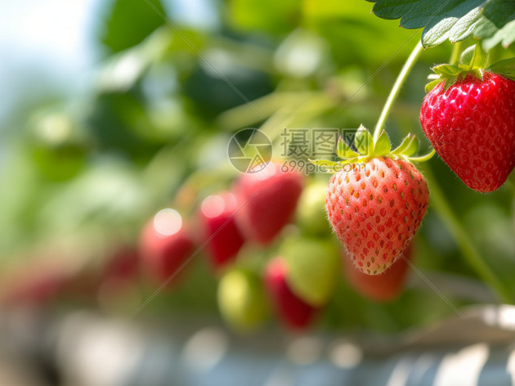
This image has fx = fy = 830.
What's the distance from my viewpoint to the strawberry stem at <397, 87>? 21.2 cm
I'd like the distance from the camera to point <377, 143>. 22.6 cm
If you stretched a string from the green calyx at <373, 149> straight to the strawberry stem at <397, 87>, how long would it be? 2.0 cm
